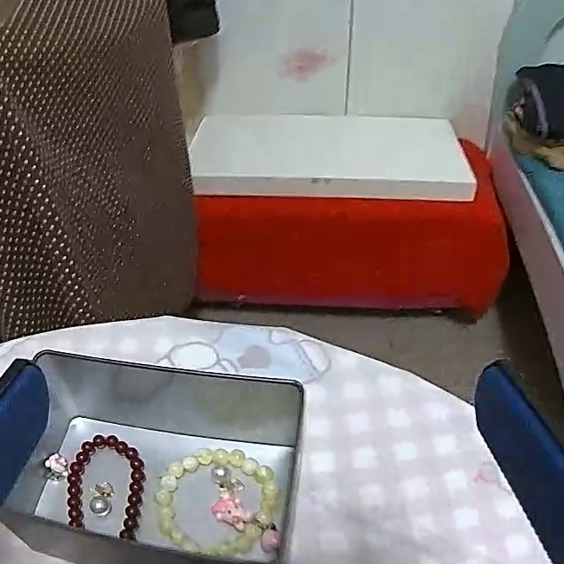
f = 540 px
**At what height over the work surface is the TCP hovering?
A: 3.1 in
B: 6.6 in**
B

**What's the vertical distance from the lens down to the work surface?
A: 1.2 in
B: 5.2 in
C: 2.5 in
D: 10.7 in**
D

